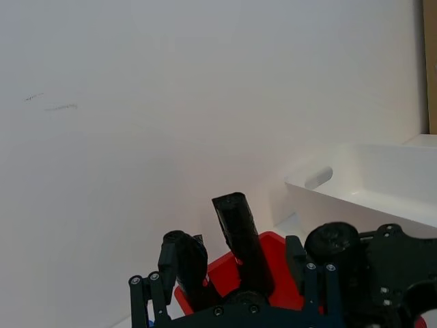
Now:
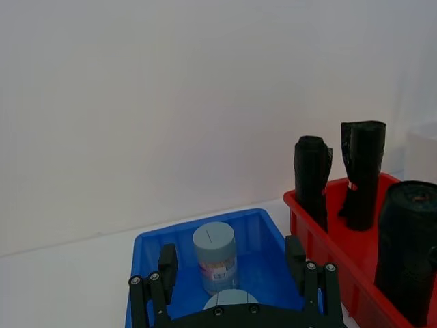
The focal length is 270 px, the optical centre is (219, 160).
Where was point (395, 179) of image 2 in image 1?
[279, 236]
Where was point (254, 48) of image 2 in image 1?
[109, 152]
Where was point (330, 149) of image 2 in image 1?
[199, 235]
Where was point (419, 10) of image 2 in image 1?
[255, 78]
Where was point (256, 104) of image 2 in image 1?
[130, 202]
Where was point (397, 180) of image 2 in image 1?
[281, 237]
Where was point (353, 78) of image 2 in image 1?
[220, 148]
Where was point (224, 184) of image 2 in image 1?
[124, 290]
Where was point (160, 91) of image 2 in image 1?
[14, 224]
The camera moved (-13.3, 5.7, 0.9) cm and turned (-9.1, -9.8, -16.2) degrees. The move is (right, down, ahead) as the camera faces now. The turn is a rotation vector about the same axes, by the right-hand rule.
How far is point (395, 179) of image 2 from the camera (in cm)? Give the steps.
Match in image 1: (279, 236)
Lens distortion: small
With the camera's turn undone = (279, 236) rotated by (9.1, 9.8, 16.2) degrees = (308, 214)
Parallax in x = 308 - 395 = -87 px
Pixels from centre = 308 - 219 = 89 px
Depth = (focal length · move right - pixels from centre · move ahead) / parallax = (270 · (-13.3) - 89 · 0.9) / (-87) = (-3591 - 80.1) / (-87) = -3671.1 / (-87) = 42.2 cm
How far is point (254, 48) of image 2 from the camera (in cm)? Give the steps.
Match in image 1: (109, 152)
Lens distortion: small
With the camera's turn undone = (109, 152) rotated by (9.1, 9.8, 16.2) degrees = (170, 87)
Parallax in x = 170 - 254 = -84 px
Pixels from centre = 170 - 219 = -49 px
Depth = (focal length · move right - pixels from centre · move ahead) / parallax = (270 · (-13.3) - (-49) · 0.9) / (-84) = (-3591 - (-44.1)) / (-84) = -3546.9 / (-84) = 42.2 cm
